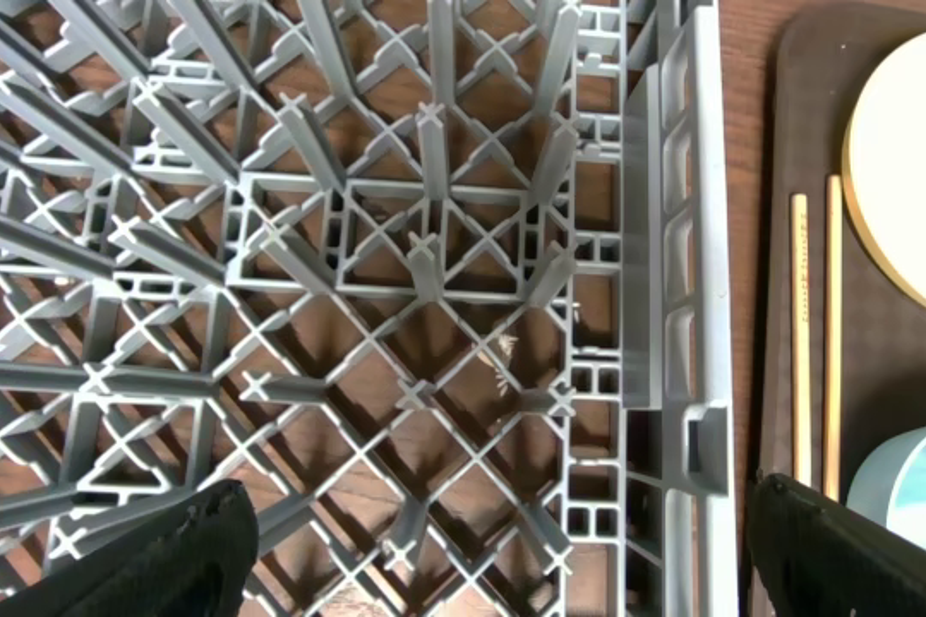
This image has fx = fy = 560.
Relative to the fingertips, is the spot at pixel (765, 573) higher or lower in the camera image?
lower
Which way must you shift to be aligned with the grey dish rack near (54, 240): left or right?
left
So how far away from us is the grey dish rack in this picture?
approximately 9 inches
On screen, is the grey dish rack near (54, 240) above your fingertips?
yes
